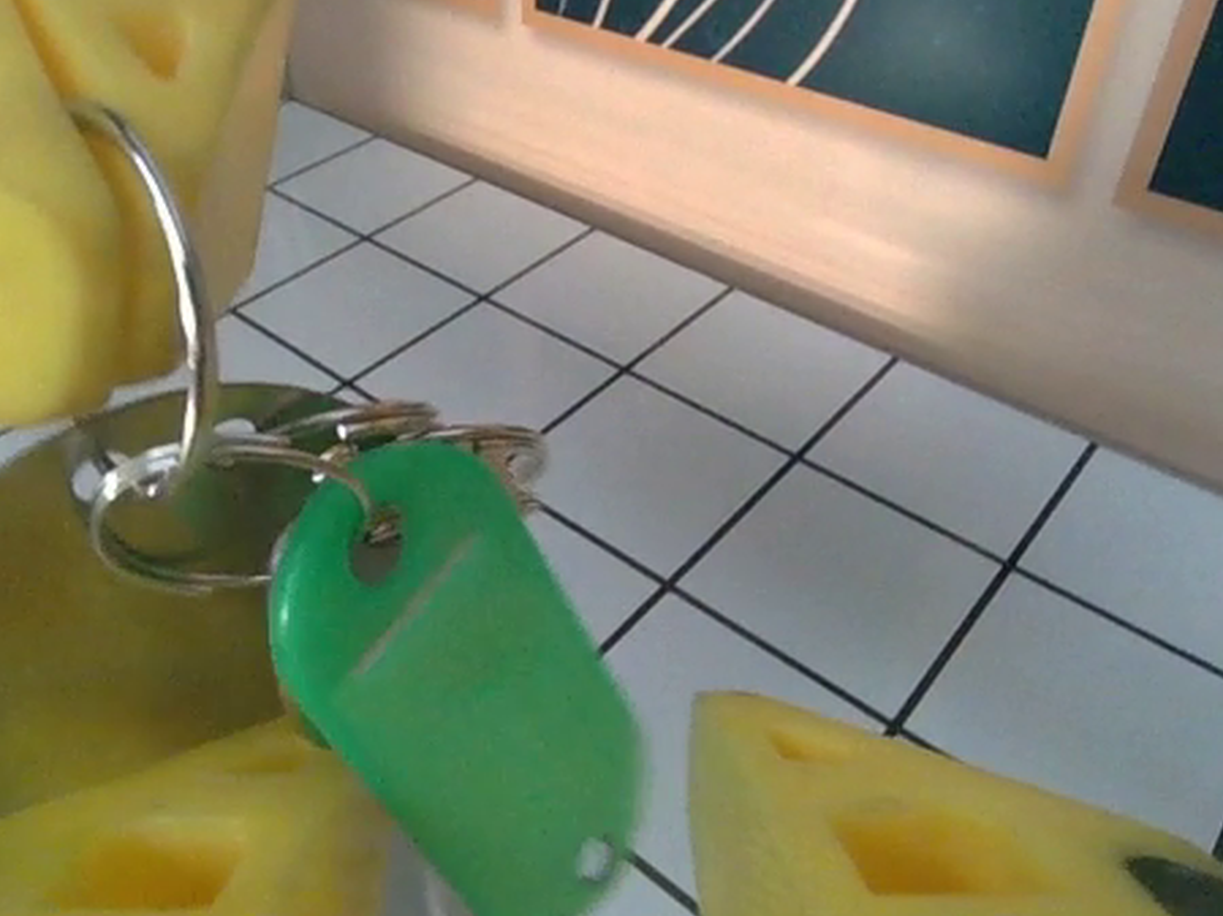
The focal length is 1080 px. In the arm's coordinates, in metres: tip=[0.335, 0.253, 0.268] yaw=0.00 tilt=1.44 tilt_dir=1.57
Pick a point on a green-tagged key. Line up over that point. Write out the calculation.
Green-tagged key: pixel (455, 716)
Going straight down, the gripper lands at: (539, 755)
Offset right in the image ≈ -0.007 m
Offset up in the image ≈ -0.005 m, after correcting for the viewing angle (in raw pixels, the point is above the landing spot)
Image right, in the arm's axes = (cos(yaw), sin(yaw)) = (cos(0.00), sin(0.00)) = (1.000, 0.000)
Image up, in the arm's axes = (-sin(yaw), cos(yaw)) = (0.000, 1.000)
Move = offset right × image right + offset up × image up = -0.007 × (1.000, 0.000) + (-0.005) × (0.000, 1.000) = (-0.007, -0.005) m
New position = tip + move = (0.335, 0.253) + (-0.007, -0.005) = (0.328, 0.248) m
Distance to move = √((-0.007)² + (-0.005)²) = 0.009 m
Lined up to begin with (within 0.02 m)? 0.009 < 0.02, so yes
